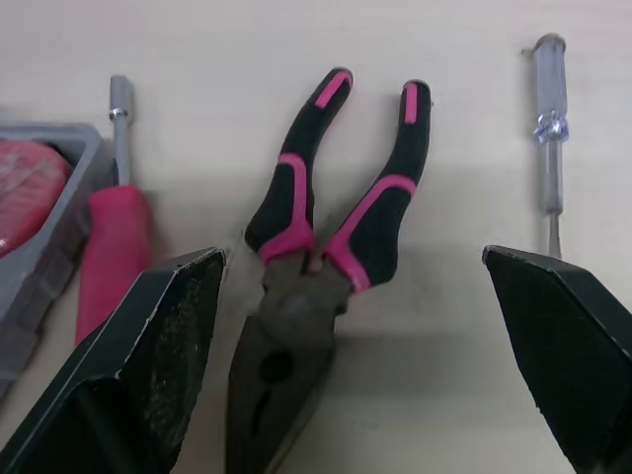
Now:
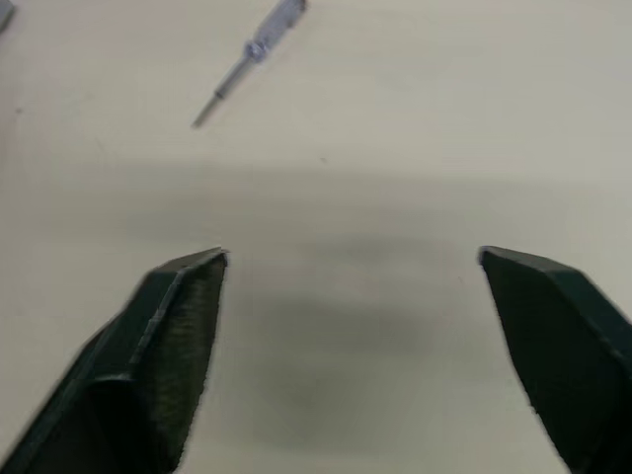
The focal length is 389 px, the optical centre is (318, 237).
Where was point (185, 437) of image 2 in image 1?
on the gripper
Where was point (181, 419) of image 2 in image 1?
on the gripper
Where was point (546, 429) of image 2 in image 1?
on the gripper
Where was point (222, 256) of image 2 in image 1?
on the gripper
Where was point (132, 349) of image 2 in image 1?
on the gripper
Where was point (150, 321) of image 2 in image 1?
on the gripper
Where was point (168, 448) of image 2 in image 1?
on the gripper
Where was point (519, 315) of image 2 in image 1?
on the gripper
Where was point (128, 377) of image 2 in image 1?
on the gripper
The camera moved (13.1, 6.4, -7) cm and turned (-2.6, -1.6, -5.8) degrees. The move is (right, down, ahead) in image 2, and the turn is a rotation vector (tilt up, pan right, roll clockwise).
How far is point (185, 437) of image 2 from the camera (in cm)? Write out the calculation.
Same point in image 1: it moves with the camera, so can't triangulate
Estimated depth ≈ 7.1 cm
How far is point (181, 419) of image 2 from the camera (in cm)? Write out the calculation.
Same point in image 1: it moves with the camera, so can't triangulate
Estimated depth ≈ 6.9 cm
